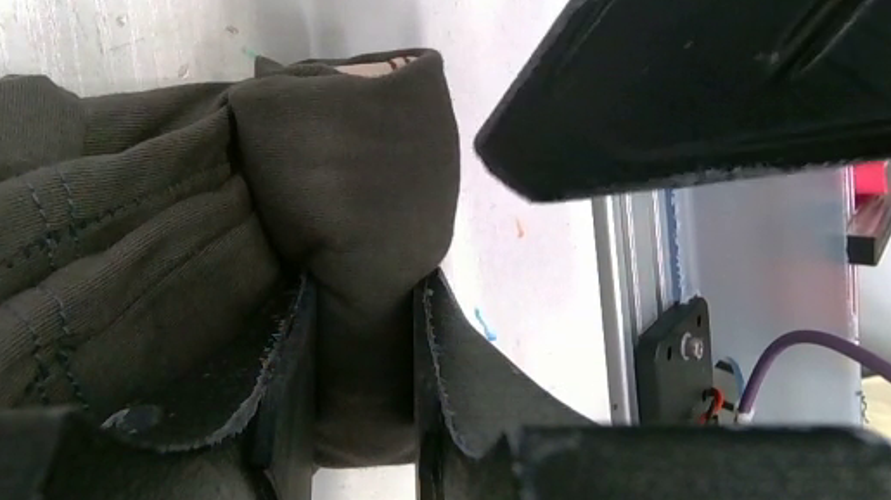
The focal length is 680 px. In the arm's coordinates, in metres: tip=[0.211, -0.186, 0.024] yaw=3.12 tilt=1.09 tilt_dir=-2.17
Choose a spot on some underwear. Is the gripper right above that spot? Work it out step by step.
Underwear: pixel (348, 177)
Spot straight below the gripper: (314, 267)
Gap right in the image ≈ -0.021 m (measured in the arm's xy plane; from this camera angle, the point appears right of the landing spot)
Gap up in the image ≈ 0.023 m
Image right, in the arm's axes = (cos(yaw), sin(yaw)) = (cos(3.12), sin(3.12)) = (-1.000, 0.022)
Image up, in the arm's axes = (-sin(yaw), cos(yaw)) = (-0.022, -1.000)
Move = gap right × image right + gap up × image up = -0.021 × (-1.000, 0.022) + 0.023 × (-0.022, -1.000) = (0.020, -0.023) m
New position = tip + move = (0.211, -0.186) + (0.020, -0.023) = (0.231, -0.209) m
Distance to move = √(0.020² + (-0.023)²) = 0.030 m
Lined up (within 0.02 m)? 0.030 ≥ 0.02, so no
